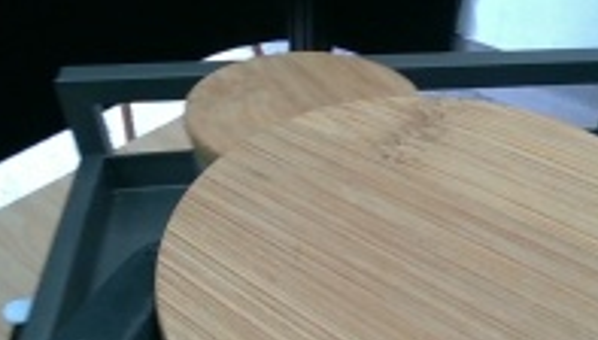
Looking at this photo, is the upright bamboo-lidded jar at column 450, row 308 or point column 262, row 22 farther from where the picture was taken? Point column 262, row 22.
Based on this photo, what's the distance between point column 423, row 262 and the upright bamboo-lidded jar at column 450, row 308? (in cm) ~0.7 cm.
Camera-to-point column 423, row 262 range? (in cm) ~7.3 cm.
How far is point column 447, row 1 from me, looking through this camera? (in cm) ~133.5 cm.
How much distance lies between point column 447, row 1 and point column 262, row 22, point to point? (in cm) ~40.1 cm.
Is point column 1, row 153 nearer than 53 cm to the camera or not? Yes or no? No.
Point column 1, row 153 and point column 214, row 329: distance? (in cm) ~126.7 cm.
